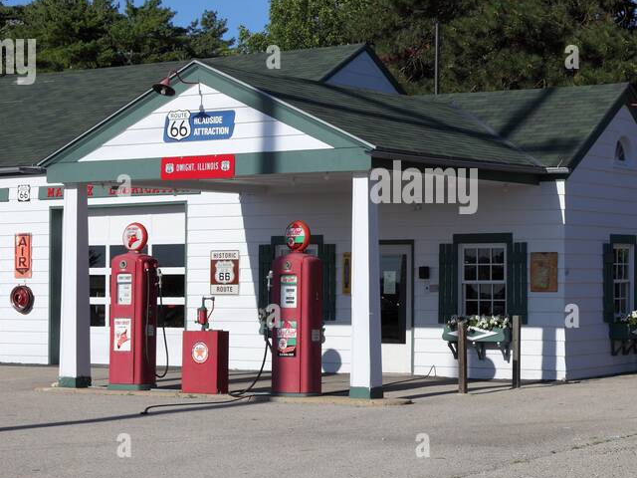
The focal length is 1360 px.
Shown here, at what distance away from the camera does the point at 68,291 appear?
21416 mm

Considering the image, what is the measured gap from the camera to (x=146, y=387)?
20.1m

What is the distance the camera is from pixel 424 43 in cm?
4098

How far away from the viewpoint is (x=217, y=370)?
63.3 ft

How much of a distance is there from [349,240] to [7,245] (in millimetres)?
7107

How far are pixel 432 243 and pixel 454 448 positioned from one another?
30.9ft

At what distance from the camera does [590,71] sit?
116 ft

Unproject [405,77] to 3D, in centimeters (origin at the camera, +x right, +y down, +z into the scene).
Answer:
(271, -503, 4209)

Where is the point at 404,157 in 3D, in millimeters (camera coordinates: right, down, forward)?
(1178, -1110, 18523)

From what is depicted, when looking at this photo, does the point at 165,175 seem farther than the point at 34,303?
No

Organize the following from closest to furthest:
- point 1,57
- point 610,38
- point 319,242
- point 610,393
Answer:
point 610,393 < point 319,242 < point 610,38 < point 1,57

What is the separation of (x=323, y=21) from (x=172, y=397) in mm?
54385

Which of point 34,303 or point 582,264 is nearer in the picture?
point 582,264

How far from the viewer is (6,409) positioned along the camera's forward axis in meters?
18.1

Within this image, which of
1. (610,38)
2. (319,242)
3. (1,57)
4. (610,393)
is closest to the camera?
(610,393)

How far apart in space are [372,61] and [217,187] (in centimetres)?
606

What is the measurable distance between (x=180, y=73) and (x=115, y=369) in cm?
445

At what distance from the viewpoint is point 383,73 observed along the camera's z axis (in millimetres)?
28670

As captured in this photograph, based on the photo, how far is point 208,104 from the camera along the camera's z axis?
64.9ft

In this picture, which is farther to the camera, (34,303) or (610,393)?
(34,303)

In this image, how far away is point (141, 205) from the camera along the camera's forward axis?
83.2 feet

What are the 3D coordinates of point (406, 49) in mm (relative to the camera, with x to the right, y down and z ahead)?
(2699, -5815, 41488)

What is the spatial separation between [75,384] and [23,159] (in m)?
6.59
